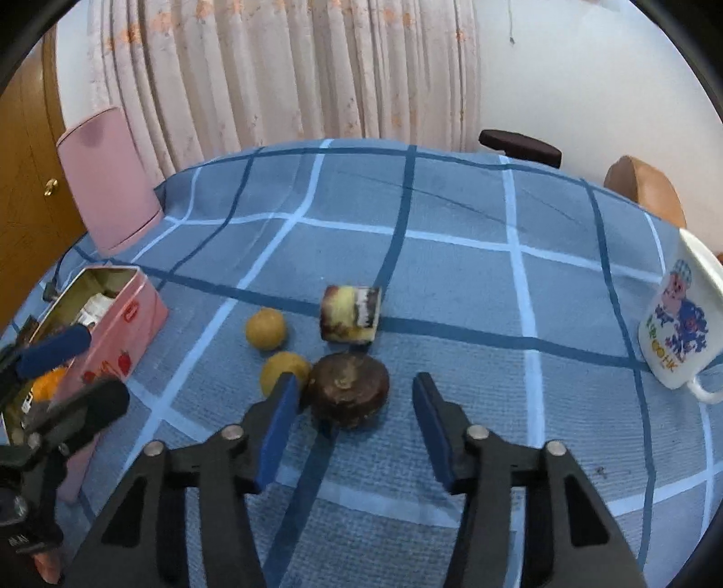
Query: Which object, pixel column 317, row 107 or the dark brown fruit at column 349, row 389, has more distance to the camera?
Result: pixel column 317, row 107
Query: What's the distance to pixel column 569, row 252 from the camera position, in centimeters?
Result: 19.3
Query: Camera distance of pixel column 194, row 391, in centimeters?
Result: 14.5
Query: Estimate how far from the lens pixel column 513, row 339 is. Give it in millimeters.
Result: 148
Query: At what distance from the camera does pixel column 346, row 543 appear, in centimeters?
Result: 8.7
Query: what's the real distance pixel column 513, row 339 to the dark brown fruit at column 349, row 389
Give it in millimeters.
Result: 105
